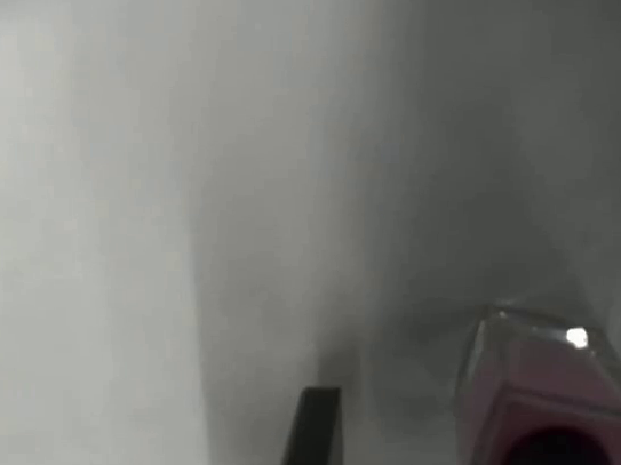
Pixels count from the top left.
Estimate depth: point (541, 355). (Unit: centimetres) -> 14.4
Estimate depth: the black-capped pink nail polish bottle near (551, 379). (Unit: centimetres) -> 13.5
Estimate depth: point (547, 350). (Unit: centimetres) -> 14.8
Estimate depth: point (136, 139). (Unit: centimetres) -> 17.2
Estimate depth: point (165, 136). (Unit: centimetres) -> 17.1
Estimate depth: point (29, 231). (Unit: centimetres) -> 18.0
Between point (29, 231) and the black-capped pink nail polish bottle near (551, 379), what's the distance? (Unit: centimetres) -> 11.0
